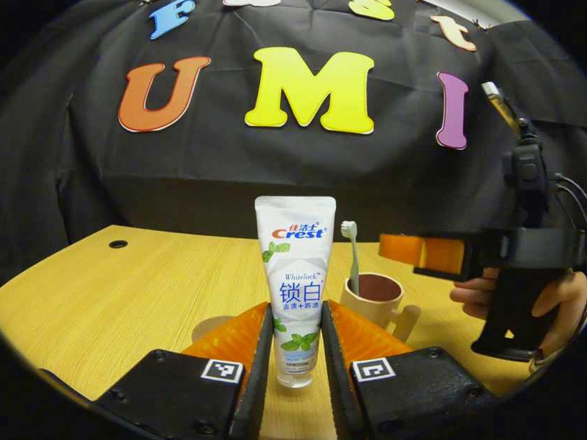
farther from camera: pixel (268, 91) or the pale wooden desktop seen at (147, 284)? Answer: pixel (268, 91)
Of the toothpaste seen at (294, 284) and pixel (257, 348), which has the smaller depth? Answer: pixel (257, 348)
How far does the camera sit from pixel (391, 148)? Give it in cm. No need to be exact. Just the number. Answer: 55
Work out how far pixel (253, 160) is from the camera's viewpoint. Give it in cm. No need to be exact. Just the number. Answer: 54
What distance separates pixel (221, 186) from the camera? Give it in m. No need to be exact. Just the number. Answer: 0.54
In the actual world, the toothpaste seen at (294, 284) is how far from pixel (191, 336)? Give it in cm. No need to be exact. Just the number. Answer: 22
